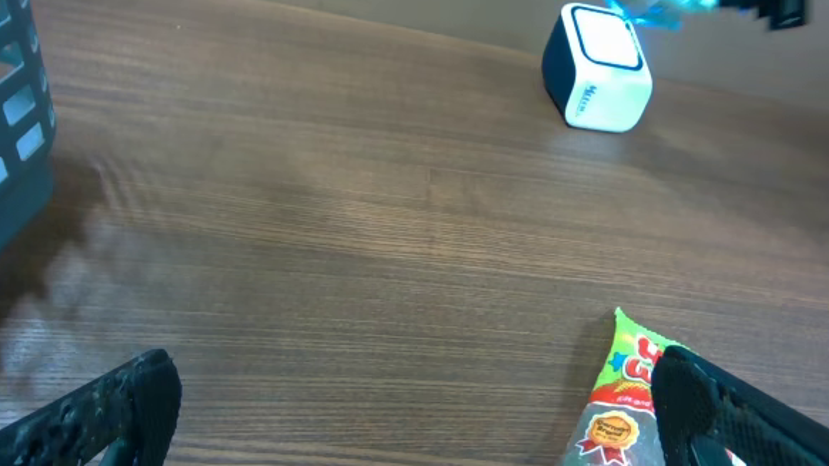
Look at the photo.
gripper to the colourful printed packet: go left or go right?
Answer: right
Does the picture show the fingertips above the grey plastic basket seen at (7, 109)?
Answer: no
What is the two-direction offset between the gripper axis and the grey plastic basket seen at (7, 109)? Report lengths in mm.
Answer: 193 to the left, then 20 up
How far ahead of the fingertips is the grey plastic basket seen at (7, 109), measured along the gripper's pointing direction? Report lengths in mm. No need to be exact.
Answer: 143
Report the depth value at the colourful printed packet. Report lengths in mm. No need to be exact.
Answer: 223
